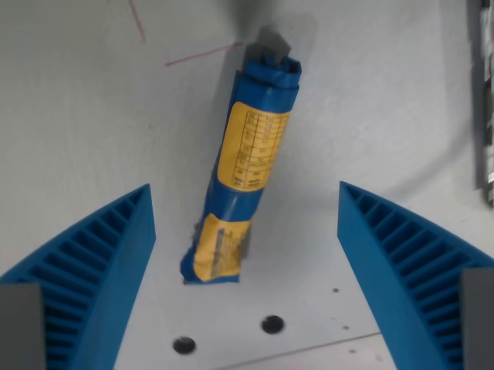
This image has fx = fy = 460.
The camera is 27.3 cm above the table.
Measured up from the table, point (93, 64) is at 0.0 cm.
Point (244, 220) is 3.3 cm above the table.
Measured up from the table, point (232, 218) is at 3.6 cm.
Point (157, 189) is 0.0 cm above the table.
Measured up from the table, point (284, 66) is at 2.8 cm.
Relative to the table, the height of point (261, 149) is 3.8 cm.
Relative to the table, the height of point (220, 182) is 3.1 cm.
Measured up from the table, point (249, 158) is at 3.7 cm.
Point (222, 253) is 3.3 cm above the table.
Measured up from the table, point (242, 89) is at 2.9 cm.
